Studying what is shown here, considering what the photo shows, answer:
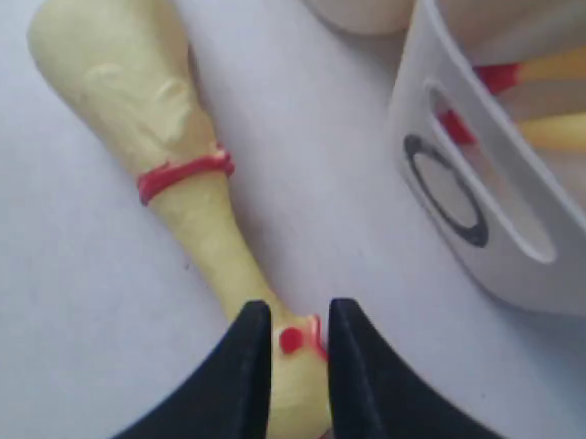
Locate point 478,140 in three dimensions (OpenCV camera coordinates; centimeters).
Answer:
(6.1, -2.6, 16.2)

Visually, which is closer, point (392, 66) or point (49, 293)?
point (49, 293)

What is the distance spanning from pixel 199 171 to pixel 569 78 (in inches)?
8.67

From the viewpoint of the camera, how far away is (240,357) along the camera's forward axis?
0.295 ft

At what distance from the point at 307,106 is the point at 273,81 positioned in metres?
0.027

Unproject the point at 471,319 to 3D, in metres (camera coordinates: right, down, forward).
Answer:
(0.100, 0.056, 0.282)

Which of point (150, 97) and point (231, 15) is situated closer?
point (150, 97)

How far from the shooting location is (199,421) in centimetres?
7.1

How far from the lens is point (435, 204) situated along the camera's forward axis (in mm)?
265

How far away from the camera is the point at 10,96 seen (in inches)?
12.34

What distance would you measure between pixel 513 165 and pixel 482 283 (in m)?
0.136

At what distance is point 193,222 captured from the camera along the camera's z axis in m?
0.243

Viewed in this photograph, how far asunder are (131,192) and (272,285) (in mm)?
101

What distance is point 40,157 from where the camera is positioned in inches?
12.00

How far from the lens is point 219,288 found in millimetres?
247

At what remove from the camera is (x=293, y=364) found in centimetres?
23.8

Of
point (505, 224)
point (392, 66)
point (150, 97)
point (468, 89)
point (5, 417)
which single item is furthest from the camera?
point (392, 66)

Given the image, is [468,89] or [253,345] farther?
[468,89]

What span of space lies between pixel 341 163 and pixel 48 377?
20.2cm

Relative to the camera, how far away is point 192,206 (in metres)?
0.242

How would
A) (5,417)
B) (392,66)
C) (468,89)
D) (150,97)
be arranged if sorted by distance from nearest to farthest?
(468,89), (150,97), (5,417), (392,66)

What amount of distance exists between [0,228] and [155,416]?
0.269 meters

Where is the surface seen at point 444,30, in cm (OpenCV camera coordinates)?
(4.8, -5.9, 15.6)
